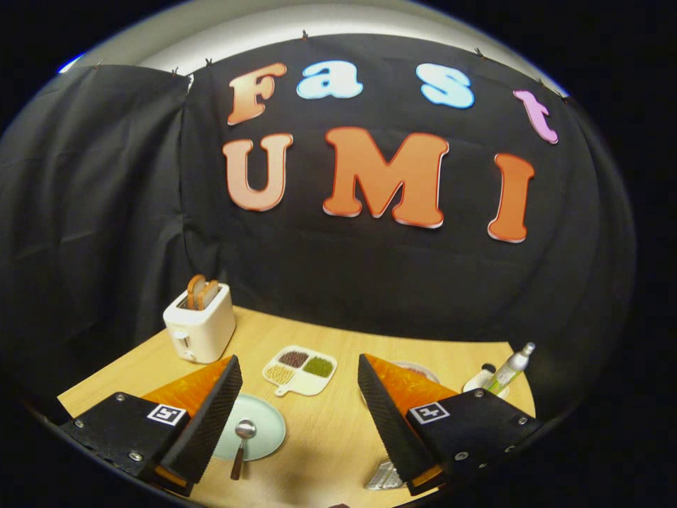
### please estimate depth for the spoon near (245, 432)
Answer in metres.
0.280 m

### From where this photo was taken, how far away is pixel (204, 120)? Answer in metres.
0.706 m

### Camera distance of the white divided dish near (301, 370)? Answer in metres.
0.493 m

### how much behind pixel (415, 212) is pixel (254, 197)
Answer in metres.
0.135 m

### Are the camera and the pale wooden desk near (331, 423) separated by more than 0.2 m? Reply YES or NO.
YES

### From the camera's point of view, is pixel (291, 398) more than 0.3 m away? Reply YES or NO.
YES

